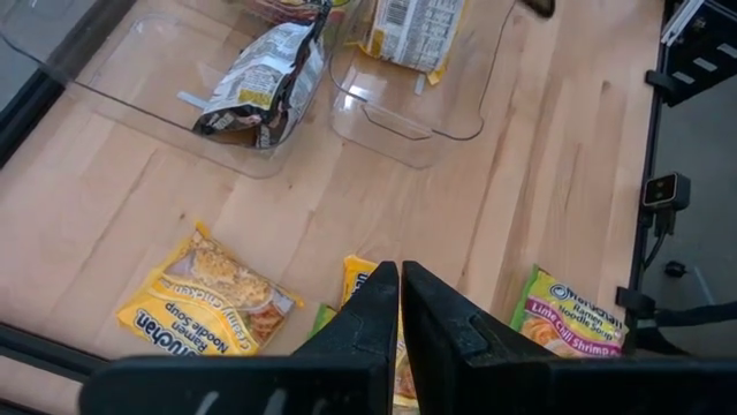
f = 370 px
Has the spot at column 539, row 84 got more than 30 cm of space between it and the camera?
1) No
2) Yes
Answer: 2
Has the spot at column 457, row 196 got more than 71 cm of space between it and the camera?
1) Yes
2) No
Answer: 2
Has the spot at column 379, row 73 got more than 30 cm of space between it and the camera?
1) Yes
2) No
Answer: 1
